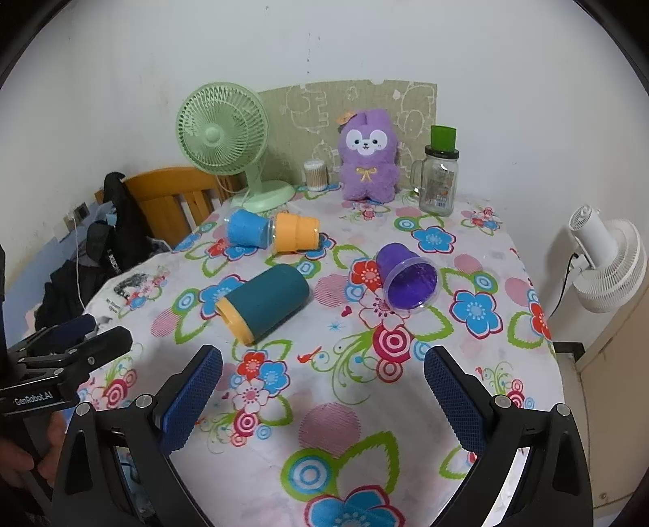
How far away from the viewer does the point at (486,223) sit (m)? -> Around 0.447 meters.
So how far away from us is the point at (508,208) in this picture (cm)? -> Around 53.4 centimeters.
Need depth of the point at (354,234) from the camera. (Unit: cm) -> Around 45.0 centimeters.
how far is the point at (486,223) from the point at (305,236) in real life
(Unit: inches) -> Around 15.3 inches.
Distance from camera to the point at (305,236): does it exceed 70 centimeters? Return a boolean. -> False
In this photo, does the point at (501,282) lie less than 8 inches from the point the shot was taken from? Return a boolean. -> False
